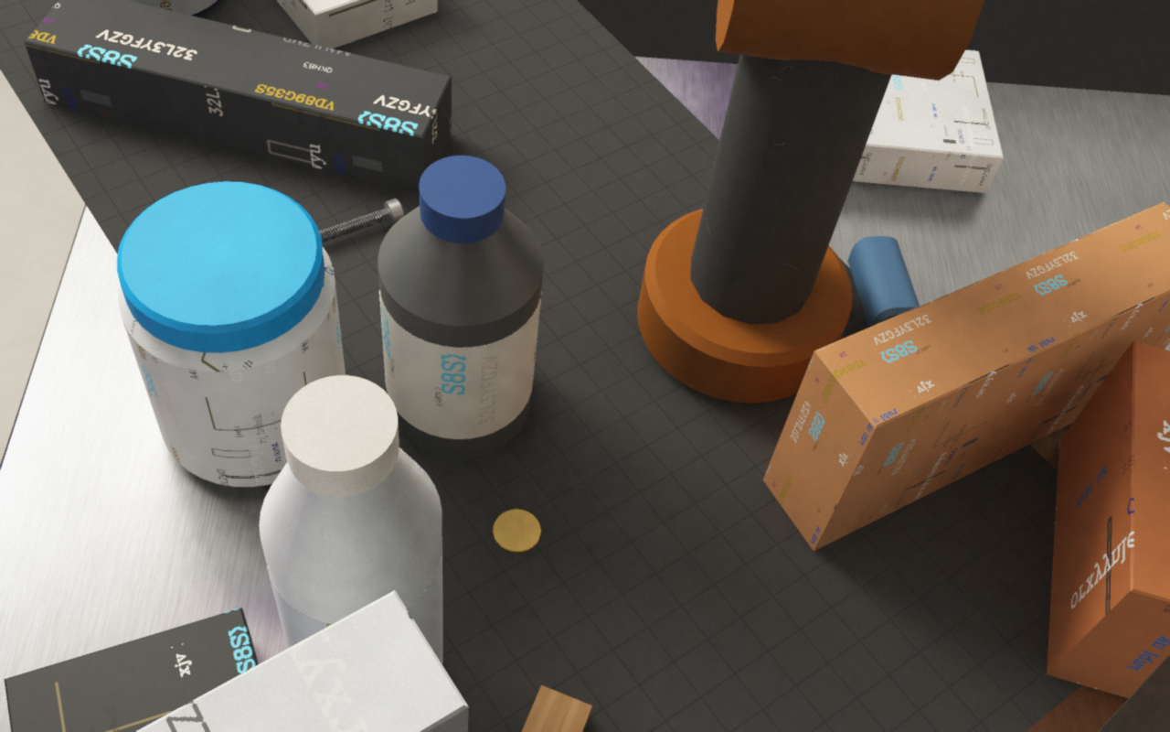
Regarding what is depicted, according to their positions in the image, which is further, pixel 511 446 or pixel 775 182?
pixel 511 446

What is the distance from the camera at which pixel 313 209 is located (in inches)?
23.38

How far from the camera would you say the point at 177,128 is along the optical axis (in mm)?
610

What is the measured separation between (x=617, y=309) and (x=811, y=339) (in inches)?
3.69

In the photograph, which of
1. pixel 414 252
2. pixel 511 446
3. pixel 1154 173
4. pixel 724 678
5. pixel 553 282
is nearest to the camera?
pixel 414 252

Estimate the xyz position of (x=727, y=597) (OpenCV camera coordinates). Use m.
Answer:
(0.056, 0.092, 0.493)

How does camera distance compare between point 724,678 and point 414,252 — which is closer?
point 414,252

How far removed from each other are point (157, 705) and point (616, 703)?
162mm

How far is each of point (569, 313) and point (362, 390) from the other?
0.805ft

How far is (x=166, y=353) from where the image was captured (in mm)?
433

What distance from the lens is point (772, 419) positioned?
54.6 cm

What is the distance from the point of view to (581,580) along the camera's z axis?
49.2cm

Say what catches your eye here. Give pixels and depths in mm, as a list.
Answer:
- box [243, 89]: 582 mm
- bottle [460, 312]: 446 mm

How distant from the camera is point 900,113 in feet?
2.07

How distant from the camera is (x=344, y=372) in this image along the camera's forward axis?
1.649 ft

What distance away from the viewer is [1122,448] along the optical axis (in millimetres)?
472

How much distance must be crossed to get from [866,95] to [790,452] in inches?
5.65

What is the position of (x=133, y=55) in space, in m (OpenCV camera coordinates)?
(-0.213, -0.147, 0.589)
